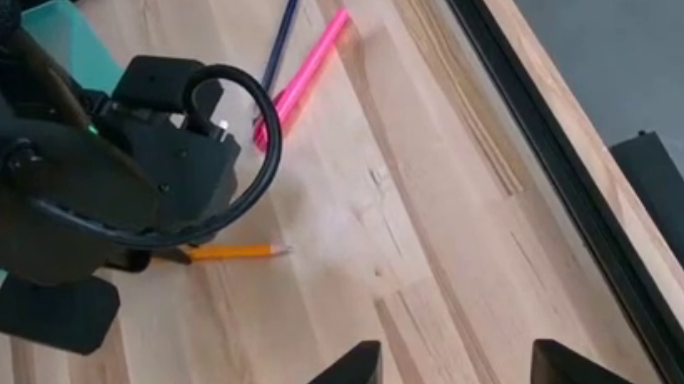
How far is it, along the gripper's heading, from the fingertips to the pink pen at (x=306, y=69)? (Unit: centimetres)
Around 36.4 centimetres.

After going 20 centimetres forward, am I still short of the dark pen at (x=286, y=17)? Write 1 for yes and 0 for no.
1

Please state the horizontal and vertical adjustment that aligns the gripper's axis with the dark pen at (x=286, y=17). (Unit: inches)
4.7 inches to the left, 3.7 inches up.

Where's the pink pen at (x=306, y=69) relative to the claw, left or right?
Left.

